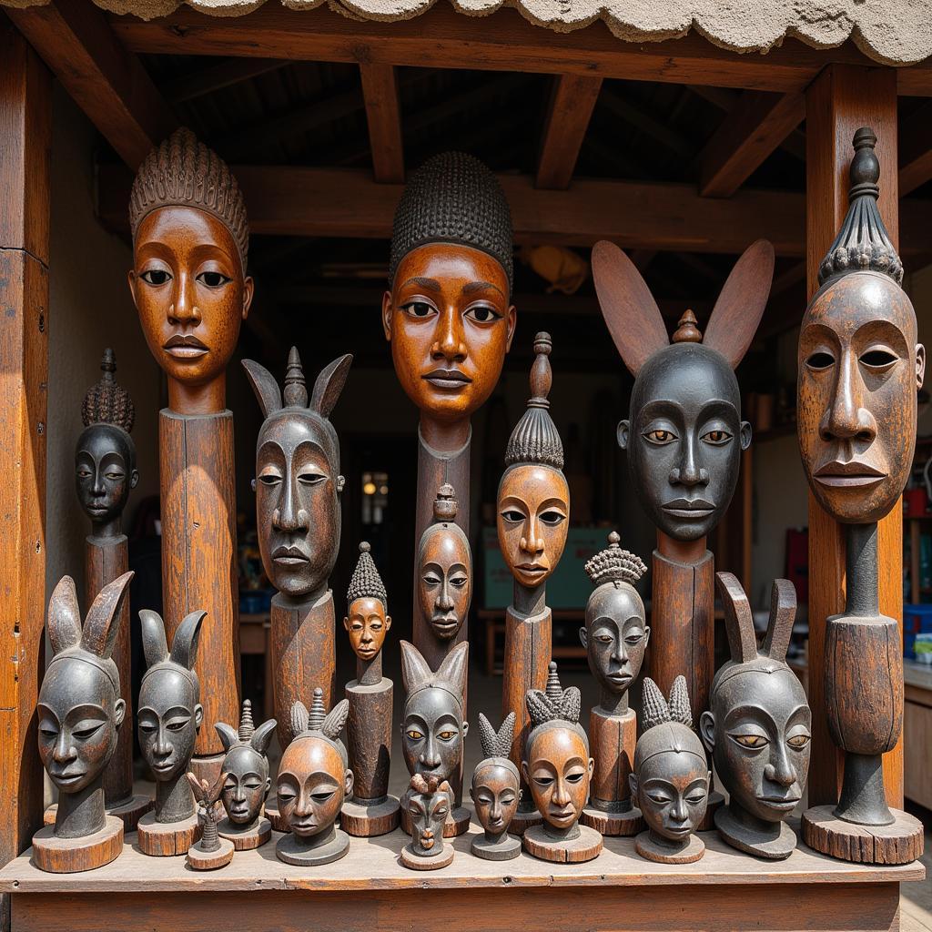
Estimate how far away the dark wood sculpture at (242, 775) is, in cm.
189.1
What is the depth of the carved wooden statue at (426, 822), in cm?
181.4
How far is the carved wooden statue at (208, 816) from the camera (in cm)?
180.7
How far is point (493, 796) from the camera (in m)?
1.844
